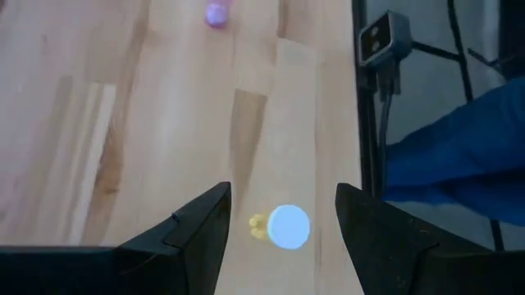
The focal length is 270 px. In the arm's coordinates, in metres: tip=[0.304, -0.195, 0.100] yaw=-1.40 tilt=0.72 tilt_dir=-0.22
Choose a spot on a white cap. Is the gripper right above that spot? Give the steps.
White cap: pixel (282, 227)
Spot straight below the gripper: (232, 215)
Offset right in the picture ~ 0.018 m
Offset up in the picture ~ -0.011 m
Picture right, in the arm's axes = (cos(yaw), sin(yaw)) = (cos(-1.40), sin(-1.40)) = (0.170, -0.985)
Picture up, in the arm's axes = (-sin(yaw), cos(yaw)) = (0.985, 0.170)
Move = offset right * picture right + offset up * picture up = 0.018 * (0.170, -0.985) + (-0.011) * (0.985, 0.170) = (-0.008, -0.020) m
Goal = tip + move = (0.304, -0.195) + (-0.008, -0.020) = (0.296, -0.215) m
Length of the move = sqrt((-0.008)**2 + (-0.020)**2) = 0.022 m
Lined up (within 0.02 m)? 0.022 >= 0.02, so no
